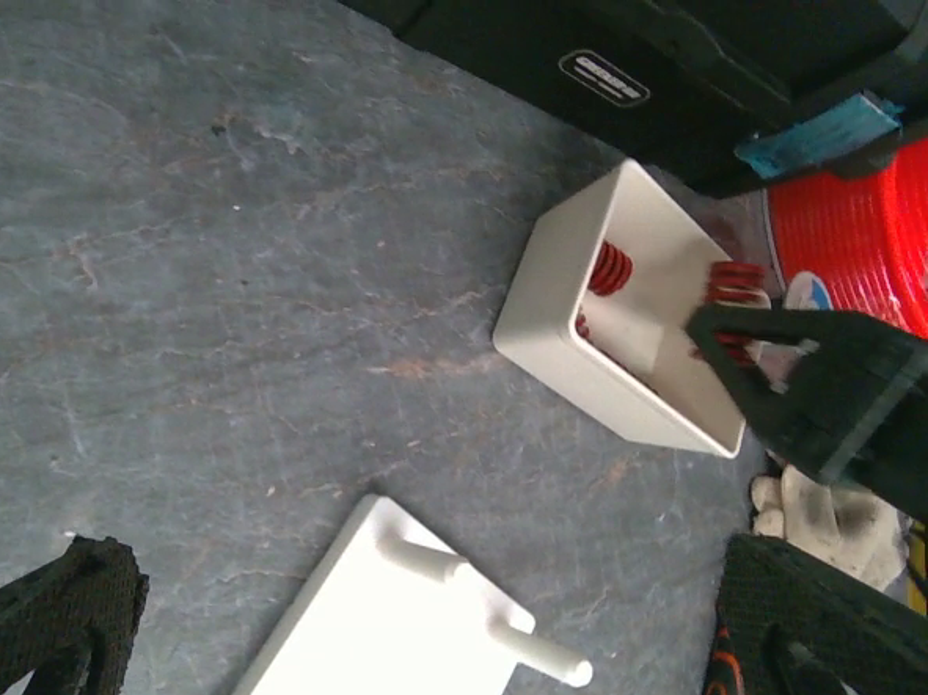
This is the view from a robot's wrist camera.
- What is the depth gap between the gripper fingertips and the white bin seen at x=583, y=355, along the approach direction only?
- Still 20.8 cm.
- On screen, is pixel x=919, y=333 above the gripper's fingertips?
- Yes.
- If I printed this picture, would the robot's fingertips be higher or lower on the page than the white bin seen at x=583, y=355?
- In the picture, the robot's fingertips appear lower than the white bin seen at x=583, y=355.
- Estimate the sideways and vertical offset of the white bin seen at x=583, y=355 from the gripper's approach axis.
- Move 7.0 cm to the right and 4.7 cm down.
